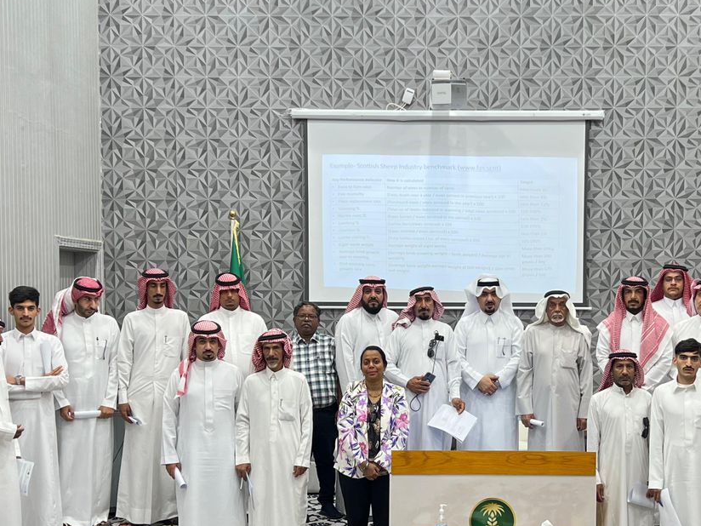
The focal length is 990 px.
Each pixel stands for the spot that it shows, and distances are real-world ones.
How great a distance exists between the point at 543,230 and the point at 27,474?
4.36 meters

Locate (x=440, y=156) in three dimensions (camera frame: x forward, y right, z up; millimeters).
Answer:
(8132, 735, 863)

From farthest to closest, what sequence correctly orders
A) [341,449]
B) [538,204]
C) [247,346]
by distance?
[538,204]
[247,346]
[341,449]

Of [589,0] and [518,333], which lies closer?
[518,333]

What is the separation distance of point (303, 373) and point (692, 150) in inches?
147

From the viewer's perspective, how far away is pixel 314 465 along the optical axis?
7.47 meters

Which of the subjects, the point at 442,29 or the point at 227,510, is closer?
the point at 227,510

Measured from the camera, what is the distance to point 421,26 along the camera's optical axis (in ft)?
26.9

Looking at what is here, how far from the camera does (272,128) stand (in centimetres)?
826

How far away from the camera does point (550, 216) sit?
315 inches

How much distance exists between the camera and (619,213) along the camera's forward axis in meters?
7.98

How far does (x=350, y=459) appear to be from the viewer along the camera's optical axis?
5.66 m

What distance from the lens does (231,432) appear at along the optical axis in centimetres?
588

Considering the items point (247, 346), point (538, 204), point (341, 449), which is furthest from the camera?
point (538, 204)

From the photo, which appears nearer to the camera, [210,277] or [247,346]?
[247,346]

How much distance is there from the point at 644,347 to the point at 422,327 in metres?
1.49

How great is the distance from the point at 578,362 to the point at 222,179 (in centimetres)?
339

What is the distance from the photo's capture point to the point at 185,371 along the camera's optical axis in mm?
5893

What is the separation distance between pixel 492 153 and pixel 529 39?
0.96 m

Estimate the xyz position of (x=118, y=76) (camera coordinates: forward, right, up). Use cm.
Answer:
(836, -185, 149)

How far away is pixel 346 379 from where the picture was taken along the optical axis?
679 cm

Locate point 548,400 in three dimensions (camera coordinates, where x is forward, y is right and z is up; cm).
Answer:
(647, 131, -91)

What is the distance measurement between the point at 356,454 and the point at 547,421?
5.05 ft
